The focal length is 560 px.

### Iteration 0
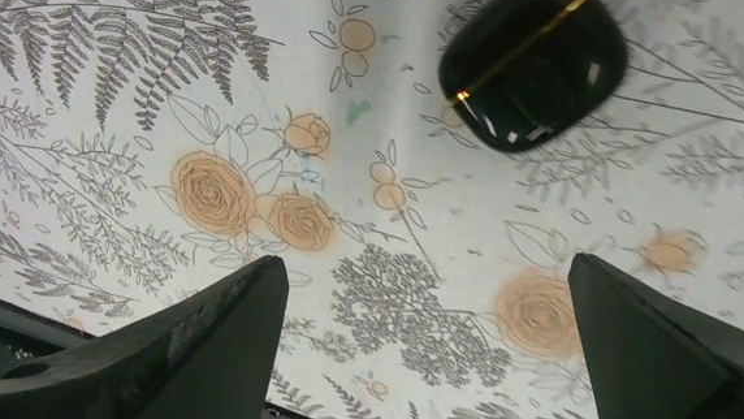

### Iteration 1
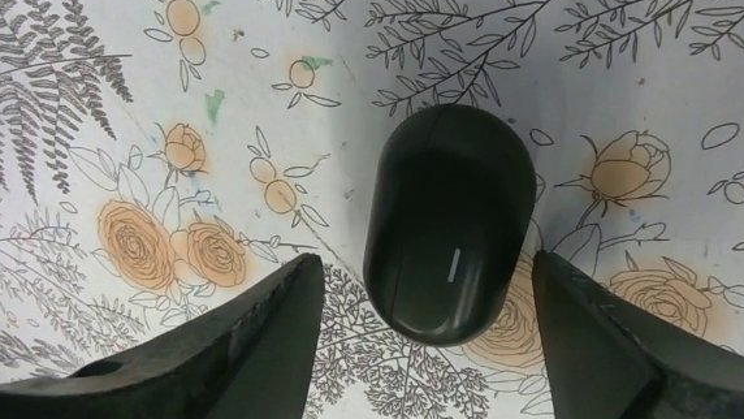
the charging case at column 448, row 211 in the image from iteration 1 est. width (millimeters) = 37
